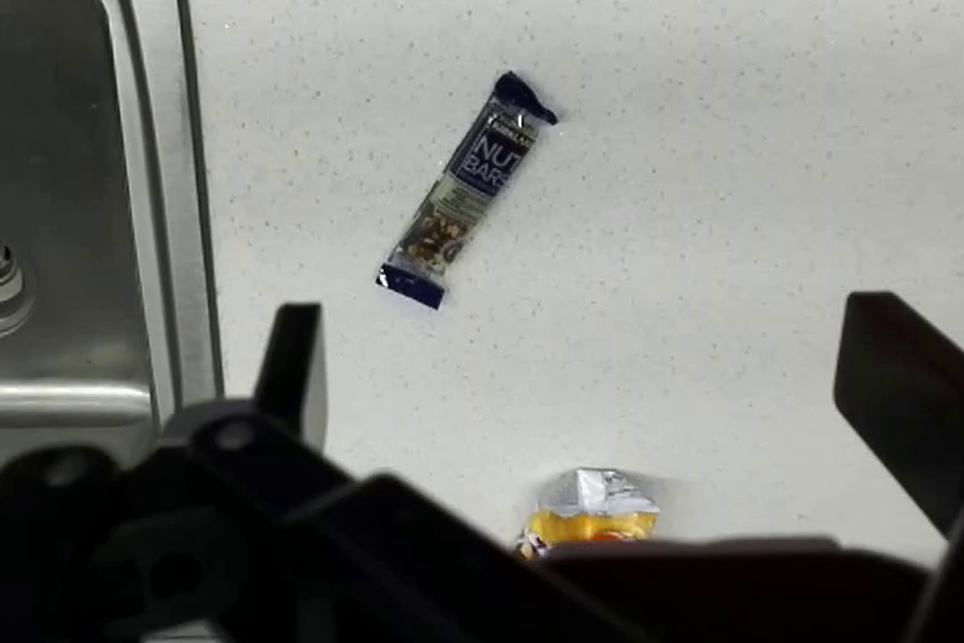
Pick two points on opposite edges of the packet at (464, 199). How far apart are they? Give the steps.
Real size ≈ 16.4 cm
Endpoints: (403, 295), (534, 90)
Apparent size = sqrt((534 - 403)^2 + (295 - 90)^2) = 243 px
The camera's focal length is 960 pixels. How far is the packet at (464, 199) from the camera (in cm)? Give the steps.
Distance from the camera = focal length * real size / apparent size = 960 * 16.4 / 243 = 64.8 cm
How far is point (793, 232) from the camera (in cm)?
63.9
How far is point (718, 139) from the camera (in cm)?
61.0
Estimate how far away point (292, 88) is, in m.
0.589
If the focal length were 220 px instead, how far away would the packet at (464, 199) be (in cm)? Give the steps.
Distance from the camera = focal length * real size / apparent size = 220 * 16.4 / 243 = 14.8 cm
